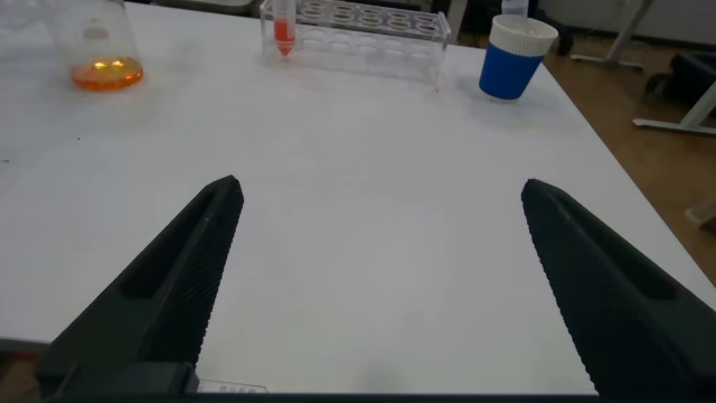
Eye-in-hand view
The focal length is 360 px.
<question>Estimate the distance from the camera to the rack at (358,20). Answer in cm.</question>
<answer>48.6 centimeters.</answer>
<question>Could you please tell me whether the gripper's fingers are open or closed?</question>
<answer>They are open.</answer>
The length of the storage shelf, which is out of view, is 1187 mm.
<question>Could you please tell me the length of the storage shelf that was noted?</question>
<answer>1187 mm</answer>
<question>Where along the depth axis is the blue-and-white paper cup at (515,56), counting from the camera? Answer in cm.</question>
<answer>The blue-and-white paper cup at (515,56) sits about 43.2 centimeters away.</answer>
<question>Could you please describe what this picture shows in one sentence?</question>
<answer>A pair of dark gripper fingers is held over a white table with a clear rack, a tube of red liquid, a cup and a clear container of orange liquid towards the far side.</answer>
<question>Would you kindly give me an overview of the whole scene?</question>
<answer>The view looks across a white tabletop from between two dark gripper fingers, with nothing held between them. Lab-style items stand near the far edge of the table, and a brown floor with pale furniture legs can be seen beyond it.</answer>
